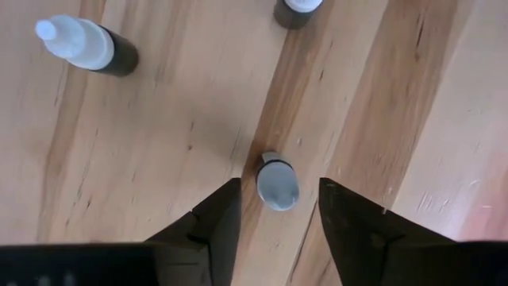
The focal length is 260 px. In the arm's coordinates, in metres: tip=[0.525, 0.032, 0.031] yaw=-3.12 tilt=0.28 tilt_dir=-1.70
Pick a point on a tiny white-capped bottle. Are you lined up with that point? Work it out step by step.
Tiny white-capped bottle: pixel (275, 179)
Where the gripper would land: (283, 187)
Error right in the image ≈ -0.004 m
Error up in the image ≈ 0.005 m
Image right, in the arm's axes = (cos(yaw), sin(yaw)) = (cos(-3.12), sin(-3.12)) = (-1.000, -0.022)
Image up, in the arm's axes = (-sin(yaw), cos(yaw)) = (0.022, -1.000)
Move = error right · image right + error up · image up = -0.004 · (-1.000, -0.022) + 0.005 · (0.022, -1.000) = (0.004, -0.005) m
New position = tip + move = (0.525, 0.032) + (0.004, -0.005) = (0.529, 0.027) m
Length of the move = √(0.004² + (-0.005)²) = 0.006 m
Lined up (within 0.02 m)? 0.006 < 0.02, so yes
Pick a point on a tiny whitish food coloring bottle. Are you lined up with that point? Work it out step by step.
Tiny whitish food coloring bottle: pixel (78, 40)
Where the gripper would land: (283, 187)
Error right in the image ≈ -0.075 m
Error up in the image ≈ 0.056 m
Image right, in the arm's axes = (cos(yaw), sin(yaw)) = (cos(-3.12), sin(-3.12)) = (-1.000, -0.022)
Image up, in the arm's axes = (-sin(yaw), cos(yaw)) = (0.022, -1.000)
Move = error right · image right + error up · image up = -0.075 · (-1.000, -0.022) + 0.056 · (0.022, -1.000) = (0.076, -0.054) m
New position = tip + move = (0.525, 0.032) + (0.076, -0.054) = (0.601, -0.022) m
Length of the move = √(0.076² + (-0.054)²) = 0.093 m
Lined up (within 0.02 m)? 0.093 ≥ 0.02, so no
